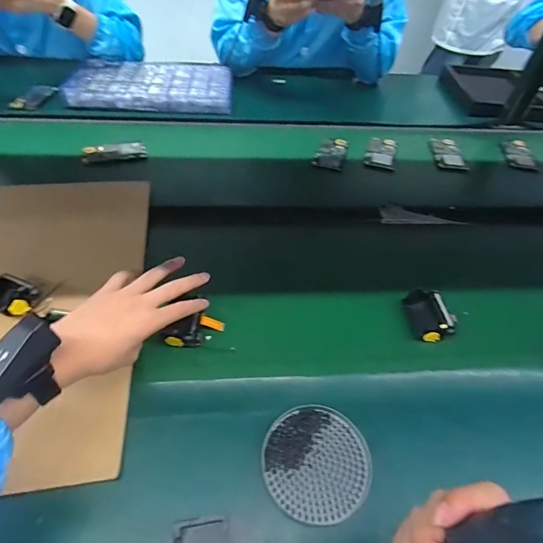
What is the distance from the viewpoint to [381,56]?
0.995 metres

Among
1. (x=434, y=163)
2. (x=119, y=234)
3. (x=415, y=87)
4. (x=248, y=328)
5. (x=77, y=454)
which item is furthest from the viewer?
(x=415, y=87)

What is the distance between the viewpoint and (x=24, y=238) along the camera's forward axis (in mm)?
617

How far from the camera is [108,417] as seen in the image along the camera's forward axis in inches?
16.36

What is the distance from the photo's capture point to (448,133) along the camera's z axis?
0.936 meters

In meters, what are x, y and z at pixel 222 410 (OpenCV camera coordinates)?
(-0.058, 0.167, 0.452)

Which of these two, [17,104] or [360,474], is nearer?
[360,474]

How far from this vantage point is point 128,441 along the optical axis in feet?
1.381

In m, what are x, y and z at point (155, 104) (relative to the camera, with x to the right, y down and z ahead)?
(-0.274, -0.394, 0.887)

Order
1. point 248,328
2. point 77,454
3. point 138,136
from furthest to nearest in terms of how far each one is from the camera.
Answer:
point 138,136, point 248,328, point 77,454

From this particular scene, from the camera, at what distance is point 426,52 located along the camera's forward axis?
1912 millimetres

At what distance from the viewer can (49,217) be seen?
2.152 feet

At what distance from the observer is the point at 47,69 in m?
1.063

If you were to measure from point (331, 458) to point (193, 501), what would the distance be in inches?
6.16

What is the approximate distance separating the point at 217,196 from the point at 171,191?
9.9 centimetres

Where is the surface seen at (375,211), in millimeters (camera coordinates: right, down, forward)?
(198, -114, 713)

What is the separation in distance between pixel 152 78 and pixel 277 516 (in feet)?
3.176

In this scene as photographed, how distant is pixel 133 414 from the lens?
0.432m

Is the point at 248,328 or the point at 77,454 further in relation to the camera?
the point at 248,328

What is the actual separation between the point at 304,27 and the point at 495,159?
1.957ft

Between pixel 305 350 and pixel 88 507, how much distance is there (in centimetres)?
32.5

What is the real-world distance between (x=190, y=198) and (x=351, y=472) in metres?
0.617
